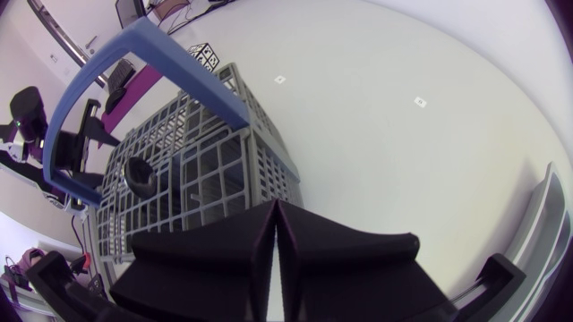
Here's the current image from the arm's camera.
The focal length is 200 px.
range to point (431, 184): 7.4 inches
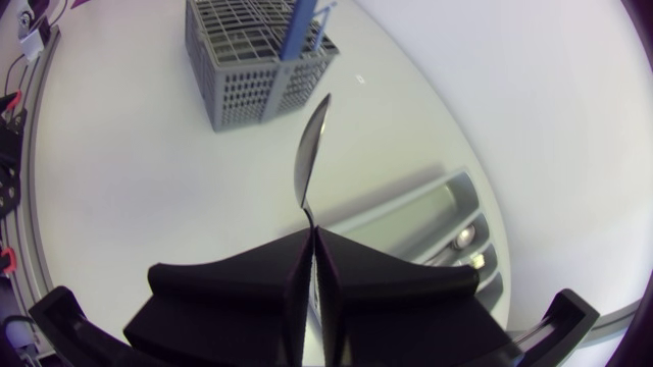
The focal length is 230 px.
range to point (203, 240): 8.9 inches
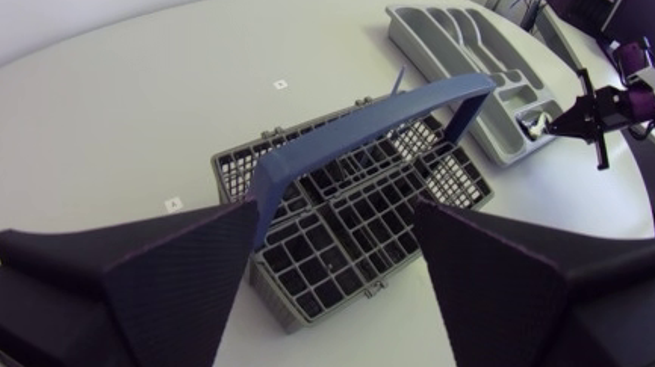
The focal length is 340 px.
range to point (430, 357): 12.9 inches
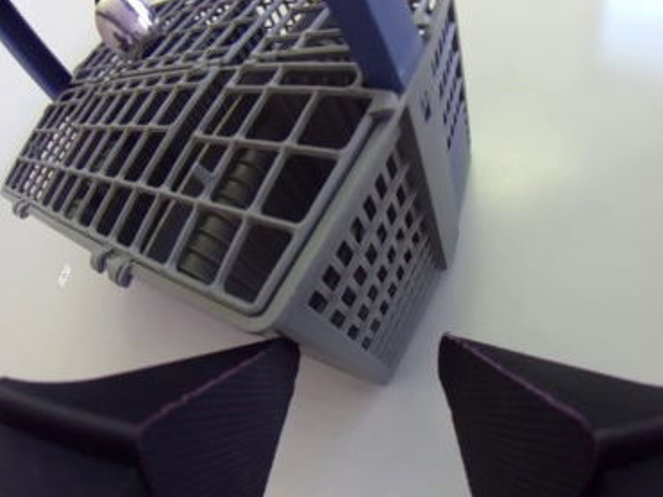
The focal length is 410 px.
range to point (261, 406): 3.3 inches
